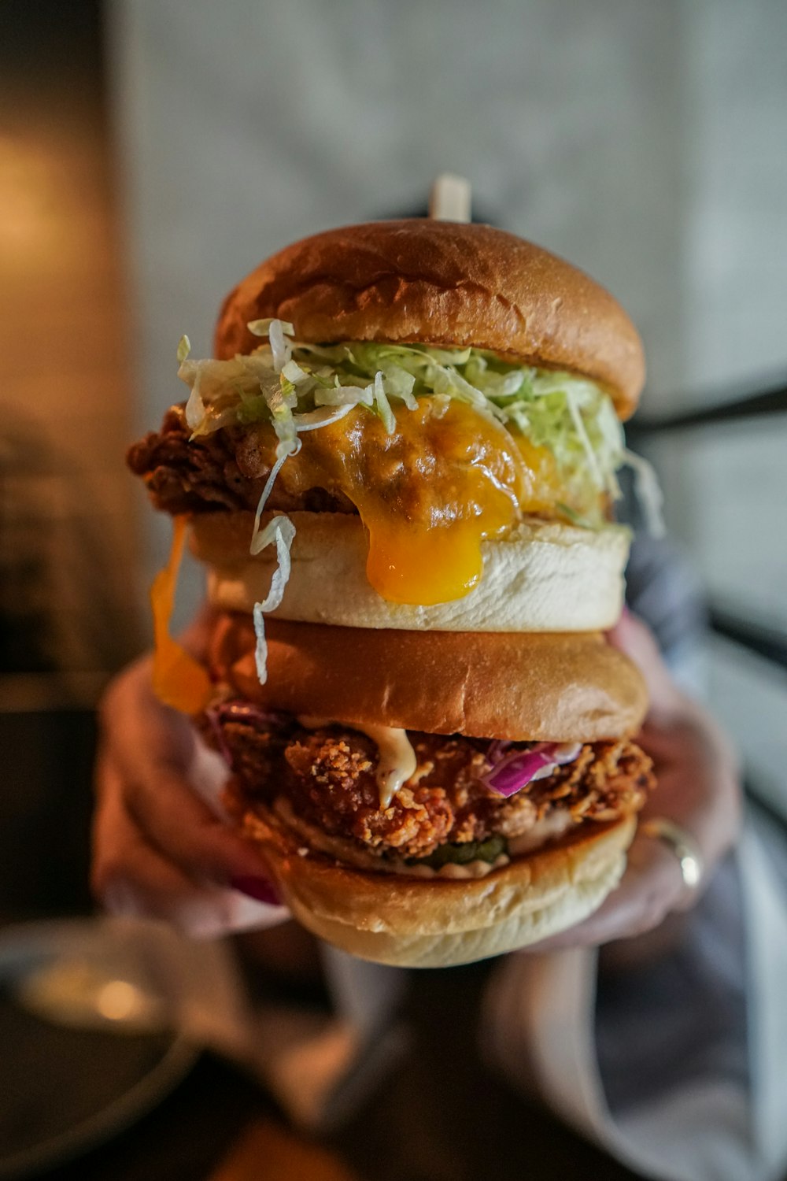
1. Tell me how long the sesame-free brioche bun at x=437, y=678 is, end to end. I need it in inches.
4.1in
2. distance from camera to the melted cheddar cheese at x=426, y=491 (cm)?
17.3cm
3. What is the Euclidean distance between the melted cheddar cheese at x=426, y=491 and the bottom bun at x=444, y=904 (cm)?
9.8cm
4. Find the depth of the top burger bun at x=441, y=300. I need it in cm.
17.1cm
